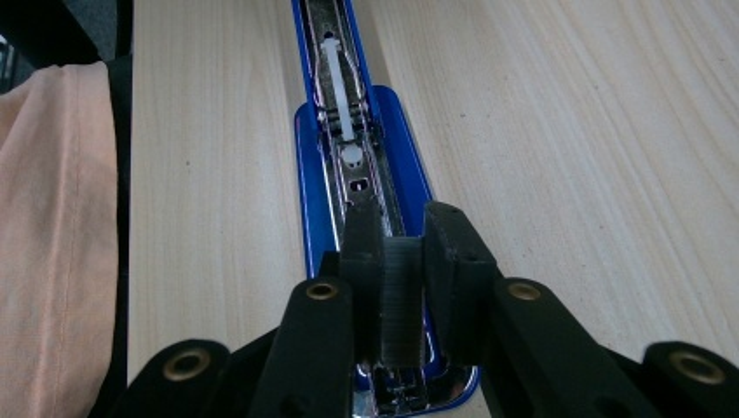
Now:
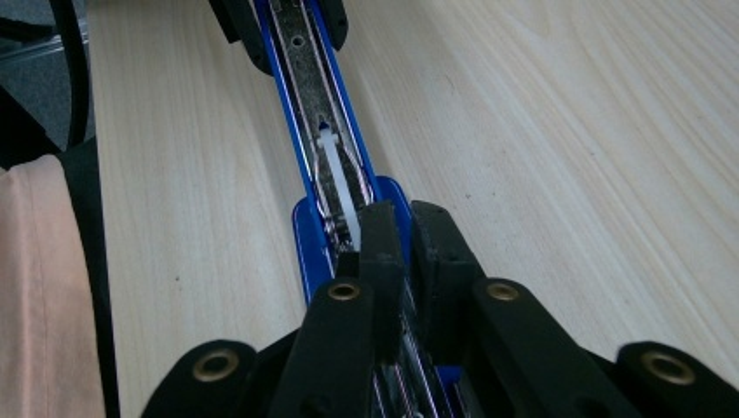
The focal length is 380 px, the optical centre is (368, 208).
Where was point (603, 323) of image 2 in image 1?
[573, 243]
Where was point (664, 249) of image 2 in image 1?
[651, 184]
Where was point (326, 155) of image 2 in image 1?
[327, 58]
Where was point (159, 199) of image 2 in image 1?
[181, 94]
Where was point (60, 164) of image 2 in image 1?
[105, 66]
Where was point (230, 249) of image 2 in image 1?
[237, 143]
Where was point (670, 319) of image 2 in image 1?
[641, 248]
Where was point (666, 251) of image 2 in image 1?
[653, 186]
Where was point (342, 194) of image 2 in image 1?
[338, 91]
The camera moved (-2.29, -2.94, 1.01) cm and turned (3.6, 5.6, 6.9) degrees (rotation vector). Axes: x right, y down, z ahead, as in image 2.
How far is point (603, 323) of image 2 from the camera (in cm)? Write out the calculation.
In image 1: (573, 243)
Lens distortion: small
Without the rotation = (573, 243) rotated by (-3.6, -5.6, -6.9) degrees = (532, 243)
Parallax in y = 243 − 323 = -80 px
Pixels from centre = 243 − 208 = 35 px
Depth = (focal length × move down − pixels from centre × move ahead) ÷ parallax = (380 × (-2.94) − 35 × 1.01) ÷ (-80) = (-1117.2 − 35.35) ÷ (-80) = -1152.55 ÷ (-80) = 14.4 cm
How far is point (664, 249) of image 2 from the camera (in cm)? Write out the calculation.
In image 1: (651, 184)
Lens distortion: small
Without the rotation = (651, 184) rotated by (-3.6, -5.6, -6.9) degrees = (593, 179)
Parallax in x = 593 − 664 = -71 px
Pixels from centre = 593 − 368 = 225 px
Depth = (focal length × move right − pixels from centre × move ahead) ÷ parallax = (380 × (-2.29) − 225 × 1.01) ÷ (-71) = (-870.2 − 227.25) ÷ (-71) = -1097.45 ÷ (-71) = 15.5 cm
